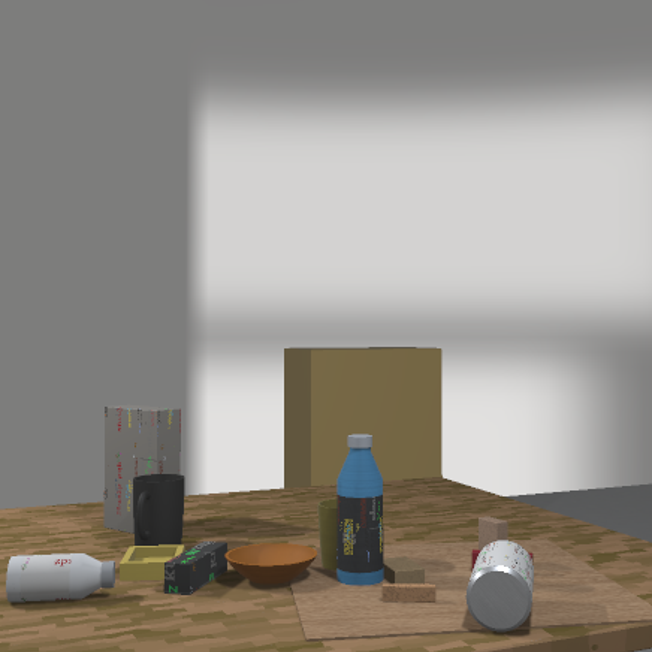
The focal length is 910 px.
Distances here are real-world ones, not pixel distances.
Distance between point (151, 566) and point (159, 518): 0.145 m
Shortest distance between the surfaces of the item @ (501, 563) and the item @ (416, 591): 0.043 m
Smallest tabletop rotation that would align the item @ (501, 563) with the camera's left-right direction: 76°
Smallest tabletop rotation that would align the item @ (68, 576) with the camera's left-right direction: 7°
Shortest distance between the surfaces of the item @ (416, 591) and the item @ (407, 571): 0.052 m
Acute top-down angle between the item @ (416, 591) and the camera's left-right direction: 5°
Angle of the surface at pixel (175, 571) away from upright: 1°
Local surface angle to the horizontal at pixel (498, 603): 90°
